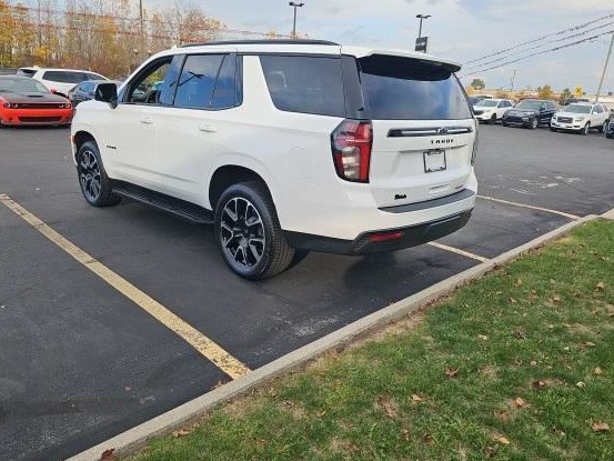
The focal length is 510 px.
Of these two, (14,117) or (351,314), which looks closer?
(351,314)

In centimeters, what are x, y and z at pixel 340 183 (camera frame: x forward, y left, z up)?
(368, -24, 34)

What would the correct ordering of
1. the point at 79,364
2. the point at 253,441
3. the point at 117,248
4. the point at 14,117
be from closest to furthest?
1. the point at 253,441
2. the point at 79,364
3. the point at 117,248
4. the point at 14,117

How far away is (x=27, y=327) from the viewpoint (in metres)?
3.68

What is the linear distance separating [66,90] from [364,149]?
819 inches

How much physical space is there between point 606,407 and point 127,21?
56.9 metres

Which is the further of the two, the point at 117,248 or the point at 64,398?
the point at 117,248

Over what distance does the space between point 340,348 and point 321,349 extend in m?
0.17

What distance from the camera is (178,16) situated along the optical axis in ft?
177

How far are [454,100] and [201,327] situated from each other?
290 cm

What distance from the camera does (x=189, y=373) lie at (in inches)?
127

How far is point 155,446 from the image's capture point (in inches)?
98.5

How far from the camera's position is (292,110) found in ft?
13.1

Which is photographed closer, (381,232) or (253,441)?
(253,441)

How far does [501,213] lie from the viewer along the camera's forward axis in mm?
7731

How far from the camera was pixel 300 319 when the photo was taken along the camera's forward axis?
3.99m

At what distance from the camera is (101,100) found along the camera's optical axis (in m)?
6.06

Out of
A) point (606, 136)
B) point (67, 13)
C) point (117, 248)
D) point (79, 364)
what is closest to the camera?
point (79, 364)

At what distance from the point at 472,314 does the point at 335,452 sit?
193cm

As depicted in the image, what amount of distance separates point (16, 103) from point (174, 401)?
1483 centimetres

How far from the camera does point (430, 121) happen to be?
4054 mm

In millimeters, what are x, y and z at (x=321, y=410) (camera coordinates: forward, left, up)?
(2800, -80, -987)

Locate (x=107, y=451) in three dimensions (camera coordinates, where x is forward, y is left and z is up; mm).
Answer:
(2410, 928, -1027)
